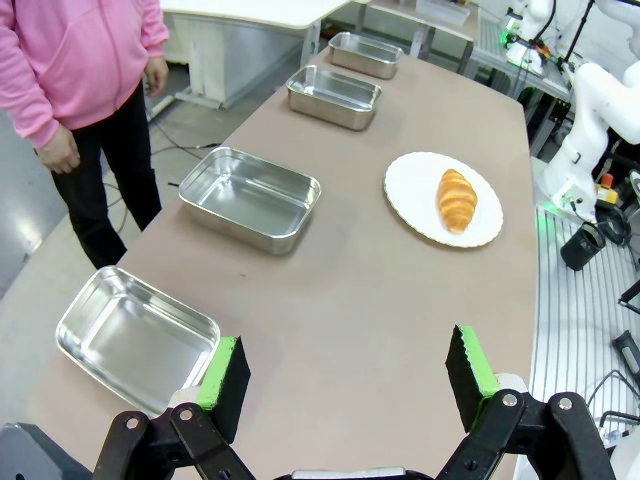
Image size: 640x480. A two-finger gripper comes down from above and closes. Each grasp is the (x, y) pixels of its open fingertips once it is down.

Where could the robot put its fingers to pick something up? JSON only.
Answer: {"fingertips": [[181, 228], [217, 210]]}

